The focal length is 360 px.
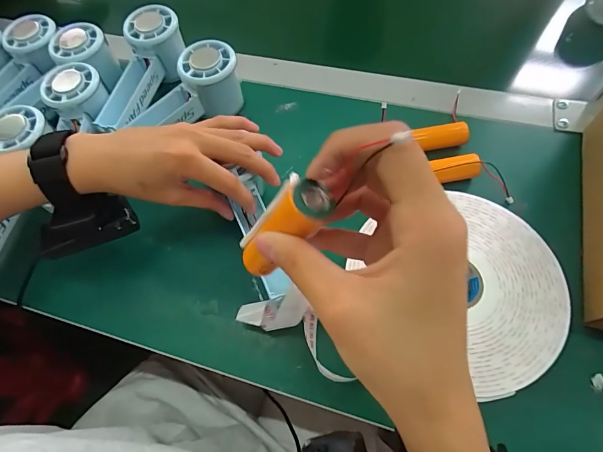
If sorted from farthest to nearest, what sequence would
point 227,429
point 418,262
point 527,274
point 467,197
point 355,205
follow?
point 227,429 > point 467,197 > point 527,274 > point 355,205 > point 418,262

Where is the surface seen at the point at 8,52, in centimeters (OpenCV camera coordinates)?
(-31.5, -18.6, 37.3)

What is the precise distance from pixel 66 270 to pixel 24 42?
255 mm

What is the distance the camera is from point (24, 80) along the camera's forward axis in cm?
37.9

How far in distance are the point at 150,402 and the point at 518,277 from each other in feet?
1.27

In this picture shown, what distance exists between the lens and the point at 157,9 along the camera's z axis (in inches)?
14.88

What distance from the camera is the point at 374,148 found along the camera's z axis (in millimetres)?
132

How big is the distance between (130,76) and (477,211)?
1.200 feet

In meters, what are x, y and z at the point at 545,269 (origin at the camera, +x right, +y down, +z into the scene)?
(0.187, 0.033, 0.288)

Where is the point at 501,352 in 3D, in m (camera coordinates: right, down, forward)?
(0.141, 0.090, 0.262)

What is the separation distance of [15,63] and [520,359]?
0.55 meters

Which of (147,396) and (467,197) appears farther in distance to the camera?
(147,396)

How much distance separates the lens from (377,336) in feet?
0.44

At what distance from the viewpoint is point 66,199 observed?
10.13 inches

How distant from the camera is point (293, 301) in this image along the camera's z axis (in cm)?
27.0

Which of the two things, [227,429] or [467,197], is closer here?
[467,197]

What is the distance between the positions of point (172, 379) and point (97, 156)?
288 millimetres

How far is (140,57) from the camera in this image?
0.38 metres

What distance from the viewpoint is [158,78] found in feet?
1.27

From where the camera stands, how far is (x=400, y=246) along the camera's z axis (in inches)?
5.24

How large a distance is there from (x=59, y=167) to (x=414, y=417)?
0.870 feet

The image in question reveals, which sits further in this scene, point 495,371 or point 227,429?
point 227,429

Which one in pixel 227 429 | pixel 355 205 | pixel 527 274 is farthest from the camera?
pixel 227 429
